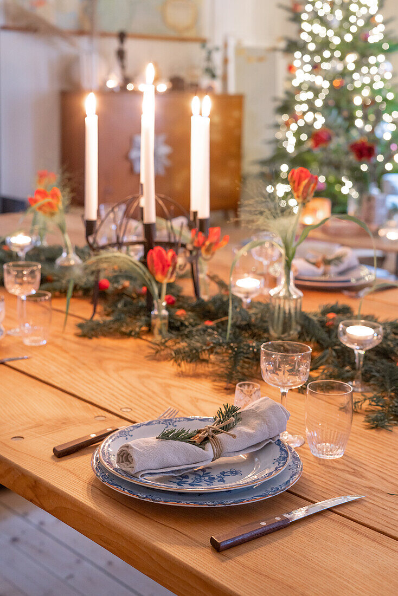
length (the blue and white dinner plate near x=204, y=498) - 23 centimetres
bigger object the drinking glass near x=286, y=373 | the stacked plate near x=202, y=479 - The stacked plate
the rolled linen napkin near x=192, y=456 max extent - 21 centimetres
nearest pick (the steak knife near x=274, y=523, the drinking glass near x=286, y=373) - The steak knife
